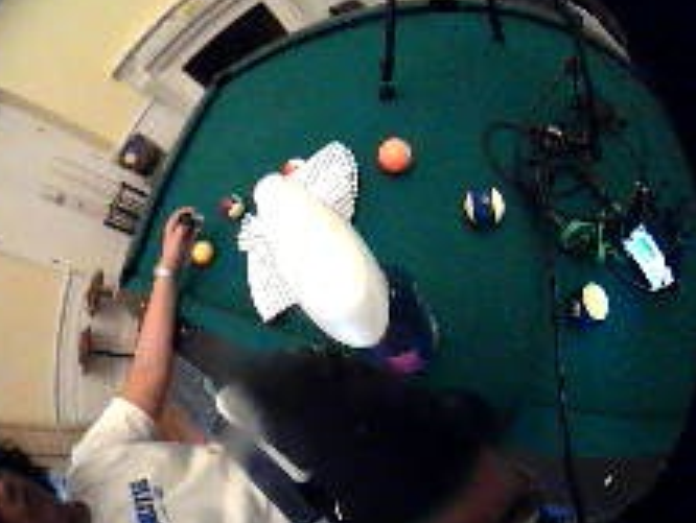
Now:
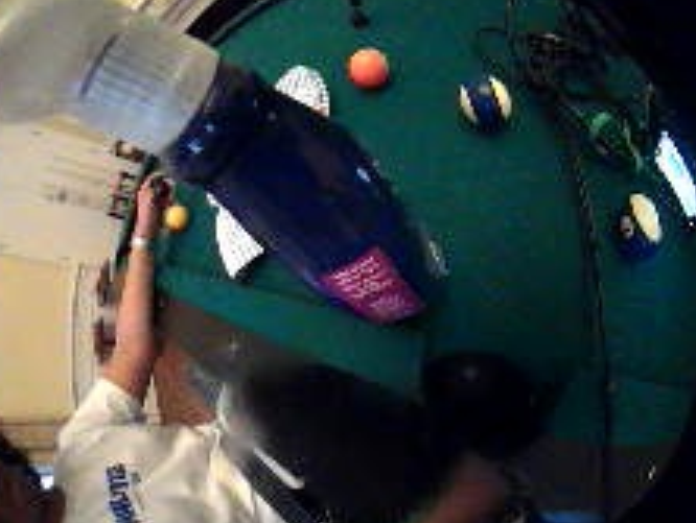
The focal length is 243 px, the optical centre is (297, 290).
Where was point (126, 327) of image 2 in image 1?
[148, 348]
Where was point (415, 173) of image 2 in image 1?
[424, 257]
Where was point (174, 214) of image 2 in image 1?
[199, 249]
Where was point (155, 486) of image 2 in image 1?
[178, 500]
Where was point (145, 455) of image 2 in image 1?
[167, 471]
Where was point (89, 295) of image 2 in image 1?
[79, 302]
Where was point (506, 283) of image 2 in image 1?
[482, 346]
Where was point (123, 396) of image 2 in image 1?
[142, 415]
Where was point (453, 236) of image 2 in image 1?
[448, 311]
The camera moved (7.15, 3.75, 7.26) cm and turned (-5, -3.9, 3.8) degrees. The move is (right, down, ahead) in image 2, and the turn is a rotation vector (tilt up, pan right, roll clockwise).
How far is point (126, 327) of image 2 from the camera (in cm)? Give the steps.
In image 1: (148, 348)
Lens distortion: too large to triangulate
Depth by eye ≈ 48.5 cm
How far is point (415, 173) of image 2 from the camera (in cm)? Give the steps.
In image 1: (424, 257)
Lens distortion: too large to triangulate
Depth by eye ≈ 22.7 cm
